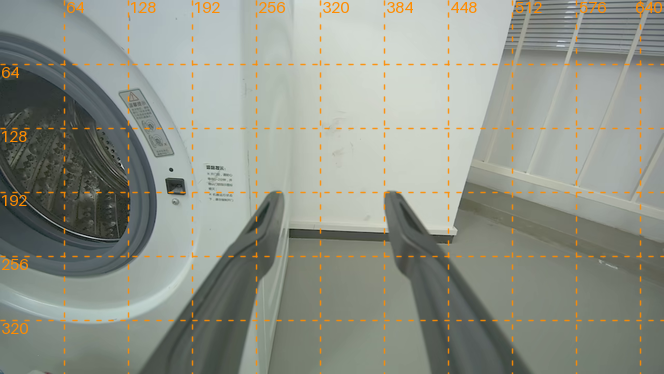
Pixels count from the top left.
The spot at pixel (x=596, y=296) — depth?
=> 34 inches
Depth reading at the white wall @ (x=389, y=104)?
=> 35 inches
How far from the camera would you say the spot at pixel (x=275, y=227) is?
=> 4 inches
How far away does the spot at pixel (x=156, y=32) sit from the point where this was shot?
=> 10 inches
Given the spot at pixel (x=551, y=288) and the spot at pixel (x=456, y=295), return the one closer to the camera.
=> The spot at pixel (x=456, y=295)
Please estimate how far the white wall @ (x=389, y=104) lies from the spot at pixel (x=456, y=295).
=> 35 inches
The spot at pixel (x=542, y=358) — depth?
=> 25 inches
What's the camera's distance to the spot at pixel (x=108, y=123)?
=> 12 inches
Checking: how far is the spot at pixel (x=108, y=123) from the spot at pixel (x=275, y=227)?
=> 13 inches
